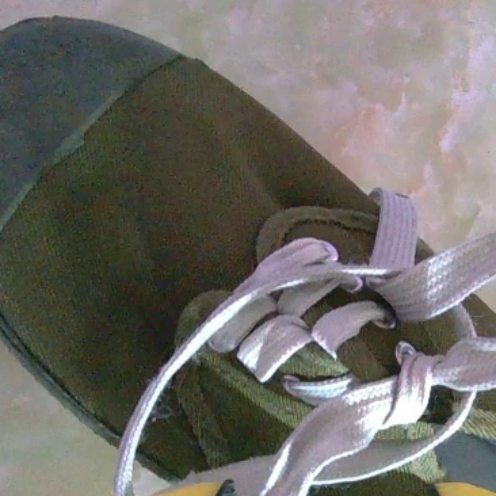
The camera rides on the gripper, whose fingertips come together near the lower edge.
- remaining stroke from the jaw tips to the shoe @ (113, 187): 6 centimetres
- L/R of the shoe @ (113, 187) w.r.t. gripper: Left
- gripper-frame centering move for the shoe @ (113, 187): Left by 6 centimetres and up by 3 centimetres
